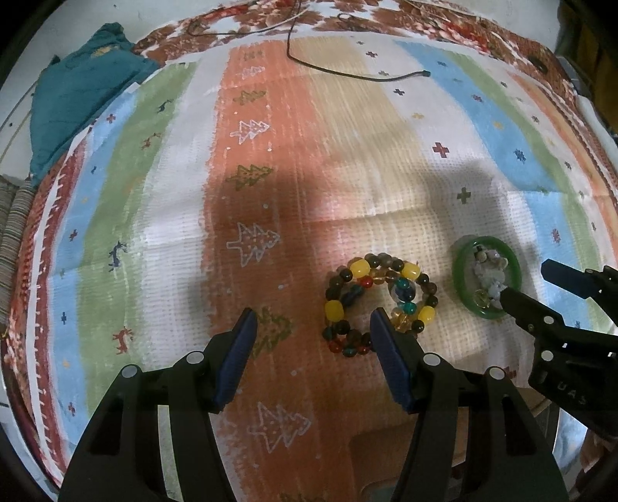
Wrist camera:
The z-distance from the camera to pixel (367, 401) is 13.7 cm.
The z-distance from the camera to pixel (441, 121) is 21.7 cm.
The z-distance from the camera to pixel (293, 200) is 18.8 cm.
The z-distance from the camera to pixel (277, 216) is 18.4 cm.
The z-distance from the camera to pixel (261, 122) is 22.1 cm.
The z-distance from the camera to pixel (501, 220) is 17.5 cm.
